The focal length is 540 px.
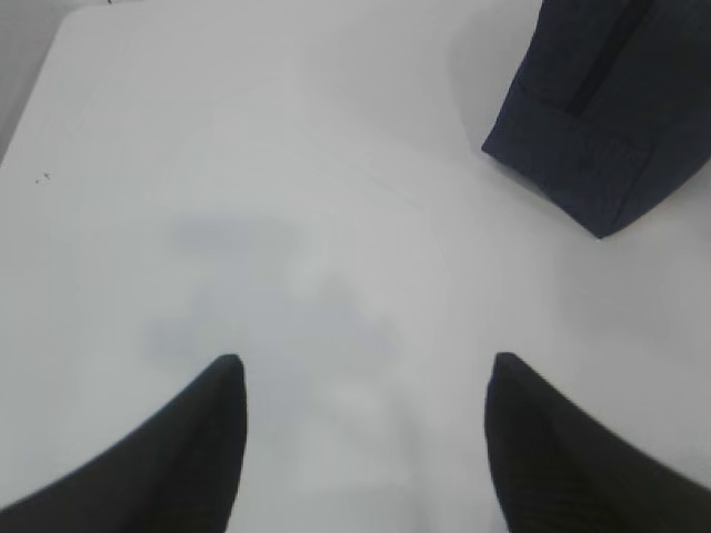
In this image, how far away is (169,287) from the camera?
42.4cm

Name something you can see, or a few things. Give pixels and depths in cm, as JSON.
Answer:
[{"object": "lunch bag", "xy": [593, 104], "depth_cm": 35.3}]

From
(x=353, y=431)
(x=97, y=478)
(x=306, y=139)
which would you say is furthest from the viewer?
(x=306, y=139)

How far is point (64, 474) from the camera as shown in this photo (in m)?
0.348

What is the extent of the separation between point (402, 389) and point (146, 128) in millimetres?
359

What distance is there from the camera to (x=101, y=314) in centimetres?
41.4

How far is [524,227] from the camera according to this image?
1.408 ft

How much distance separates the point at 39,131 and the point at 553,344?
0.512 m

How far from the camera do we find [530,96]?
1.252ft

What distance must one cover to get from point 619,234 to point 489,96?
182mm

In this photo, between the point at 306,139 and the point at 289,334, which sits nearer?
the point at 289,334

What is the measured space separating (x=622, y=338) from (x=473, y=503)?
0.151 m

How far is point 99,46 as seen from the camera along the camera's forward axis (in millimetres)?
623

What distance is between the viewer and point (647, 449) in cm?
32.9

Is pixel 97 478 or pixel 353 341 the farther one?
pixel 353 341

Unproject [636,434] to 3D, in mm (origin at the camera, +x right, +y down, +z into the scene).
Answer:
(170, 113, 334)

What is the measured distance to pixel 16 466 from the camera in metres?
0.353

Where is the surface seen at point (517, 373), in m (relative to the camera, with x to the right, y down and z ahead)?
(0.031, 0.024, 0.106)
